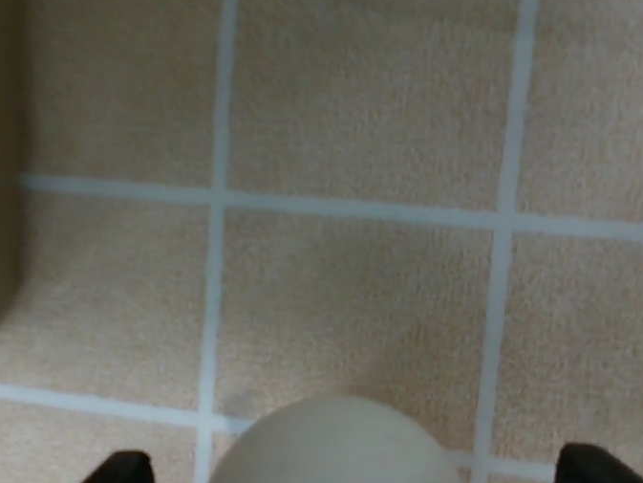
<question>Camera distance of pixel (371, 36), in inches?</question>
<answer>Looks like 5.5 in.</answer>
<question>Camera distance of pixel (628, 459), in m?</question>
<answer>I'd say 0.132 m.</answer>
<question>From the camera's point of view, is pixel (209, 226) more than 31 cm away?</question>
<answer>no</answer>
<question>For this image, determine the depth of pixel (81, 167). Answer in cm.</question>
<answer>It's about 15.3 cm away.</answer>
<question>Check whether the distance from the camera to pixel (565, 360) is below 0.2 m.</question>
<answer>yes</answer>
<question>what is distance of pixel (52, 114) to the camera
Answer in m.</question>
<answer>Roughly 0.154 m.</answer>
